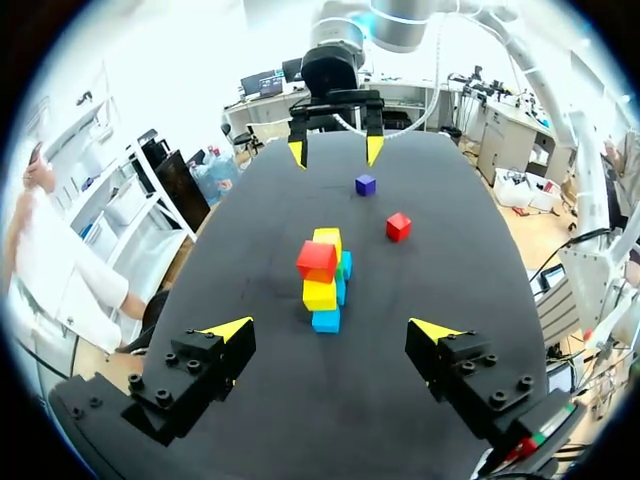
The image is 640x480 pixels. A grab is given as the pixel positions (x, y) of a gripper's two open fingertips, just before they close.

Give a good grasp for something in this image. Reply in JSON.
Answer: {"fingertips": [[388, 215], [408, 248]]}

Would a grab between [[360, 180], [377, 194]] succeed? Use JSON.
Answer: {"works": true}

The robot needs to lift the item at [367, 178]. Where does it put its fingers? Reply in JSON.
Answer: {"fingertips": [[353, 192], [379, 188]]}

